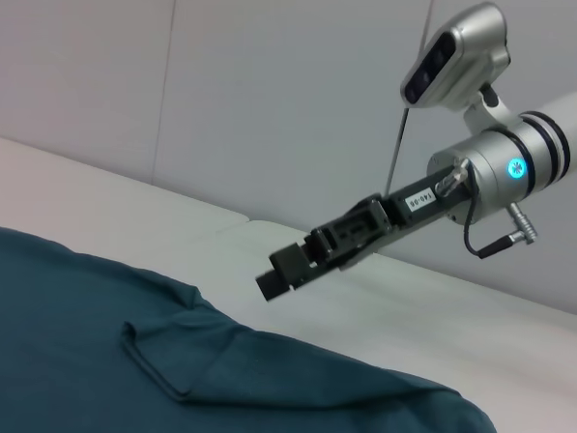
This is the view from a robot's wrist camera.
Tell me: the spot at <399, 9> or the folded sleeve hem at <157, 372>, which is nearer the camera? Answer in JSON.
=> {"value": "folded sleeve hem at <157, 372>"}
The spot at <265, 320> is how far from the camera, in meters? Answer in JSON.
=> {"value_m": 0.547}
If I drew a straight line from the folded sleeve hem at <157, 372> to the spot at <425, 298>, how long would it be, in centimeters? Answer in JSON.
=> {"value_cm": 38.4}
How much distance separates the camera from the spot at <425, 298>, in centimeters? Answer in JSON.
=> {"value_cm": 70.0}
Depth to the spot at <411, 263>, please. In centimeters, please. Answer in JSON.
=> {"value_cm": 83.5}
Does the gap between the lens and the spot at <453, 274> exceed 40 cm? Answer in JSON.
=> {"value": true}
